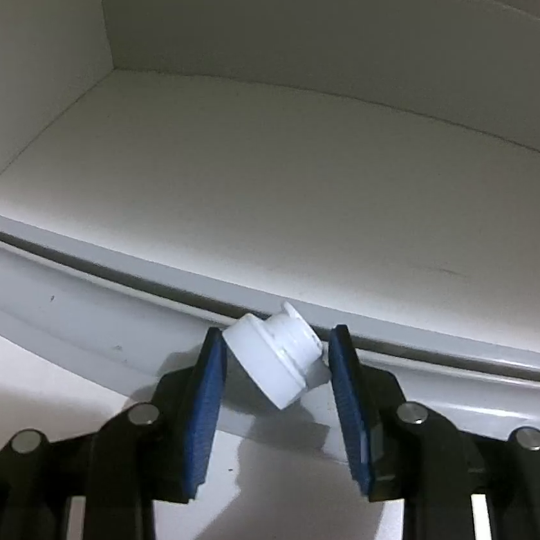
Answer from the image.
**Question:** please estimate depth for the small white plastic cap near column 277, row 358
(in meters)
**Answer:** About 0.108 meters.

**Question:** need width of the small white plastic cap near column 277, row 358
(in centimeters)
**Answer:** About 2.3 centimeters.

